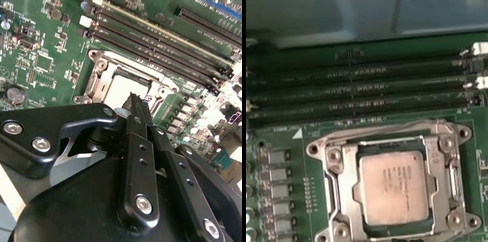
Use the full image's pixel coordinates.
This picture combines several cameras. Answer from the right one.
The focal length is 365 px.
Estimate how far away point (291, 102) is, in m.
0.23
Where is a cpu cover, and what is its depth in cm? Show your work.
Pixel: (447, 194)
Edges: (325, 196), (462, 182)
Size in the image = sqrt((462 - 325)^2 + (196 - 182)^2) = 138 px
Actual size ≈ 8.4 cm
Depth = focal length * actual size / size in the image = 365 * 8.4 / 138 = 22.2 cm
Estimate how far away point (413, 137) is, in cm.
22.3
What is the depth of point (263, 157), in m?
0.22
